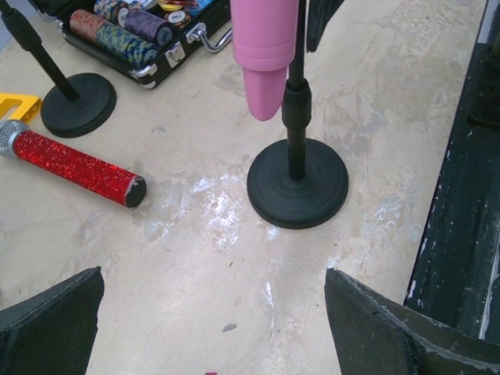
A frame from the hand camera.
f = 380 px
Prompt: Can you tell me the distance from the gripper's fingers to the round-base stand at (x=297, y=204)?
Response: approx. 26.2cm

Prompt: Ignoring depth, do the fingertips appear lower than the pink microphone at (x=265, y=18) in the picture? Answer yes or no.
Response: yes

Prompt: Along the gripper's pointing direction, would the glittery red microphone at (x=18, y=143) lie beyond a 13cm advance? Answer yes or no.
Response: yes

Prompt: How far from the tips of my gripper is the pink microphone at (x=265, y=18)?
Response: approx. 11.9cm

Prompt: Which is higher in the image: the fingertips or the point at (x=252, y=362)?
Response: the fingertips

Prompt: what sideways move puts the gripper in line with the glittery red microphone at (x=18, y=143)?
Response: left: 26.1cm

